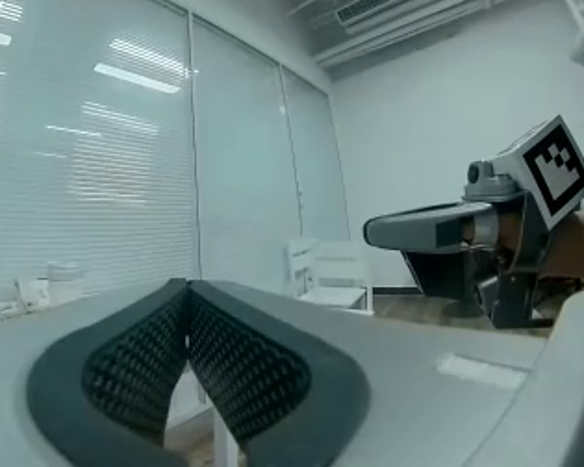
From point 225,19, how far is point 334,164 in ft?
6.269

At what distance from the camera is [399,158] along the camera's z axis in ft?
10.160

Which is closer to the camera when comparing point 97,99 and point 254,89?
point 97,99

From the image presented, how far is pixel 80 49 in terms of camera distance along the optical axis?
788 mm

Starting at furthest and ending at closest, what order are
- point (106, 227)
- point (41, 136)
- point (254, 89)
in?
point (254, 89)
point (106, 227)
point (41, 136)

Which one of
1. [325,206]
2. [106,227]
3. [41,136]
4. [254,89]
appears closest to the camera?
[41,136]

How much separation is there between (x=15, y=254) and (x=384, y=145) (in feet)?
10.913

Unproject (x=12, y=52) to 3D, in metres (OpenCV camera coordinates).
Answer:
(-1.017, -0.640, 0.535)

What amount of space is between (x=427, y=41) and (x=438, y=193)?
169.6 centimetres

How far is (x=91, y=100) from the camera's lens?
87.3 cm

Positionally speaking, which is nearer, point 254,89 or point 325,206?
point 254,89

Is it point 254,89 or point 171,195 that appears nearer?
point 171,195

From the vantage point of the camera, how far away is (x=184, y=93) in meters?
1.335

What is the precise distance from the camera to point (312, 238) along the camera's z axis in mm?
2538

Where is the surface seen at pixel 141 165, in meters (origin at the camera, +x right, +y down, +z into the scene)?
(-0.672, -0.289, 1.123)

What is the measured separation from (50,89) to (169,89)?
65.1 centimetres

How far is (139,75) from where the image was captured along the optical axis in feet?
3.530

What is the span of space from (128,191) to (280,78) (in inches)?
71.77

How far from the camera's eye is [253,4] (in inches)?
78.10

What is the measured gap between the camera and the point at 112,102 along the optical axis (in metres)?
0.961

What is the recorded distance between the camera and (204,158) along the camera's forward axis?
1464 mm

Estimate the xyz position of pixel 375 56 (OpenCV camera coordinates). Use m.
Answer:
(1.146, -2.009, 3.079)

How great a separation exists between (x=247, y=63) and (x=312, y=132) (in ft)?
3.347
